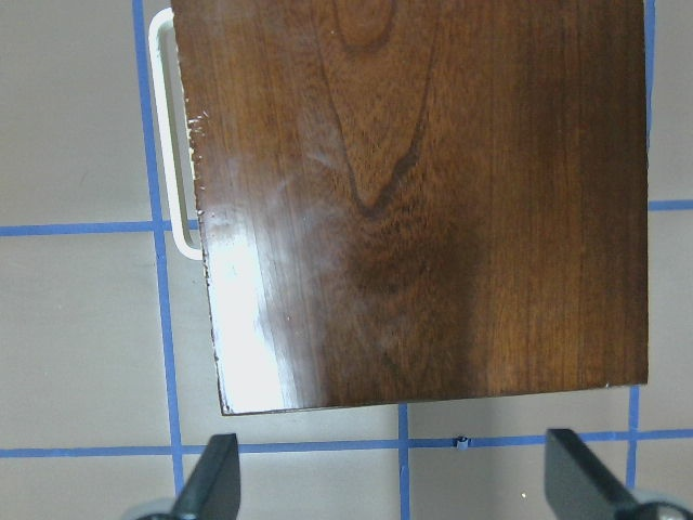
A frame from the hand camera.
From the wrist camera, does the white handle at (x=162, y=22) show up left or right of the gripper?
left
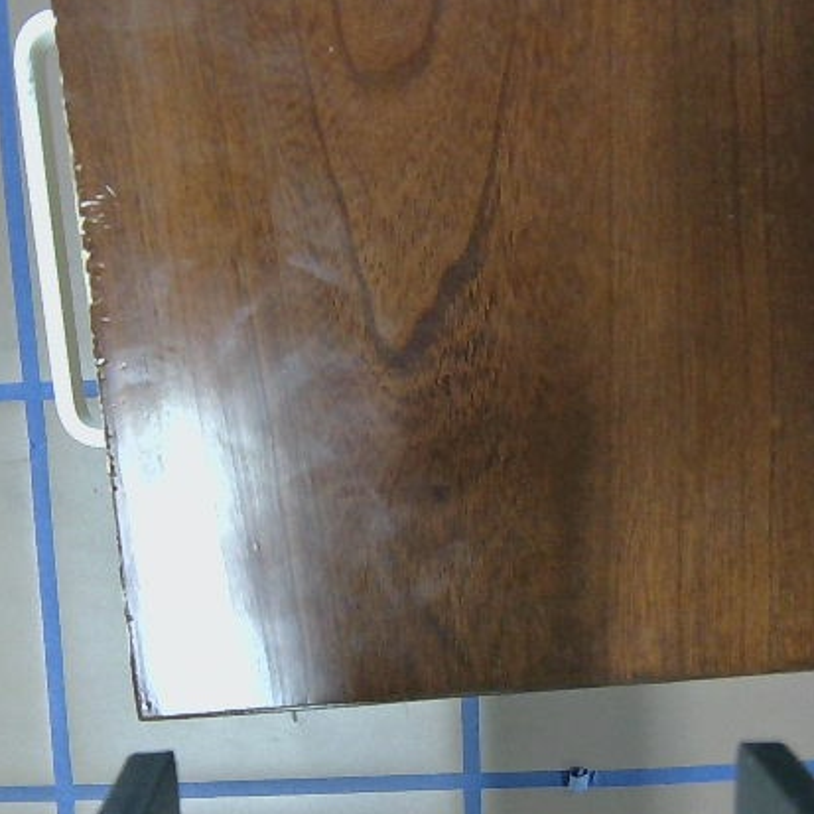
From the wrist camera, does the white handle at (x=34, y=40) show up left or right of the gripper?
left
